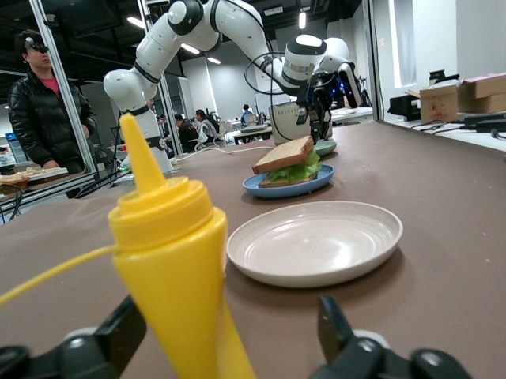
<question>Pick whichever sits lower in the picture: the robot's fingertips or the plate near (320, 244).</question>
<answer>The robot's fingertips.</answer>
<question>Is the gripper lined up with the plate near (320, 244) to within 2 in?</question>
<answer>No.</answer>
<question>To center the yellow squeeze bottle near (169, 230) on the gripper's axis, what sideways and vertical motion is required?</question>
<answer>Left 0.7 in / up 2.1 in.</answer>
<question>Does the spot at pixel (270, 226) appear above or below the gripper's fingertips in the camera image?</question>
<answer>Above.</answer>
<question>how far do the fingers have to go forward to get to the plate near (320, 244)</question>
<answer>7.6 in.</answer>
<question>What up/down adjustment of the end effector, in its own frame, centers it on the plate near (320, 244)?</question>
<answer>Down 1.0 in.</answer>
